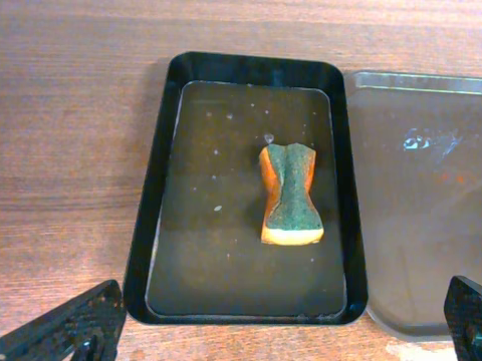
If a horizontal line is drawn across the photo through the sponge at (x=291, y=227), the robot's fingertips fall below it.
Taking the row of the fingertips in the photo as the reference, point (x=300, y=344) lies below it.
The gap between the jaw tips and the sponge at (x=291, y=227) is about 189 mm.
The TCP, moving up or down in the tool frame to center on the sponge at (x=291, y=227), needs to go 88 mm down.
